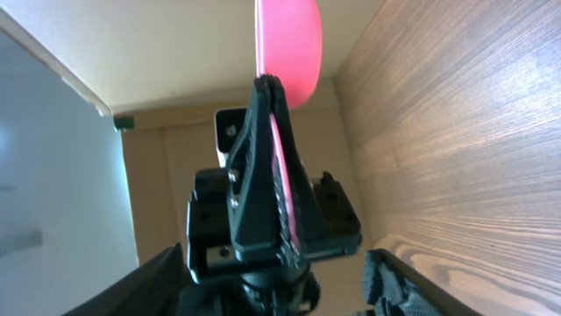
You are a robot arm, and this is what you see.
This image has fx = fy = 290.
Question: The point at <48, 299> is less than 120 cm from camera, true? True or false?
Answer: False

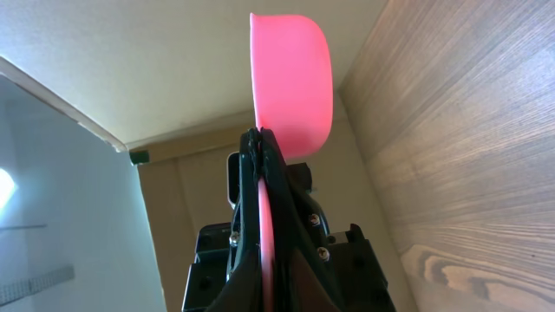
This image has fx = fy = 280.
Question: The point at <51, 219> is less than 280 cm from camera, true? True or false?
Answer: True

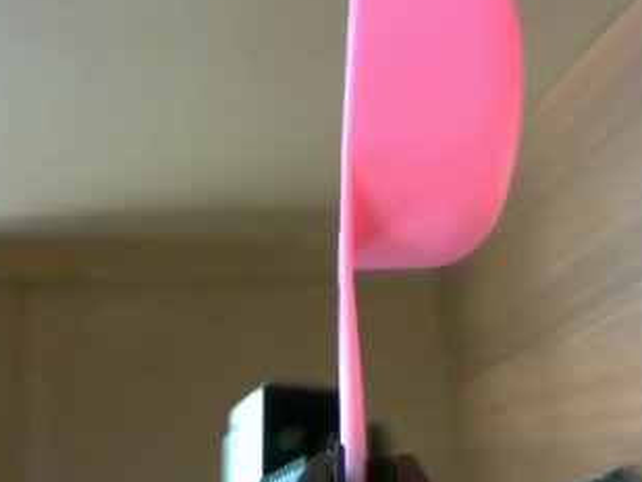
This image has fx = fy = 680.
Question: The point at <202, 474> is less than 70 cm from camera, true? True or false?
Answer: False

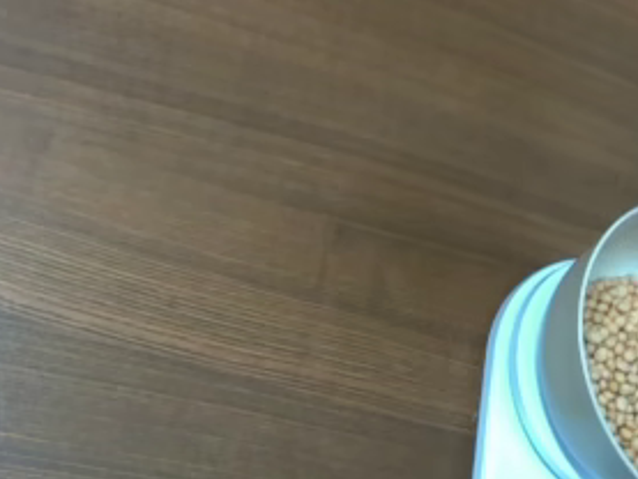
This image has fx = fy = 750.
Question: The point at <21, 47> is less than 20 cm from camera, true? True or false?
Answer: False

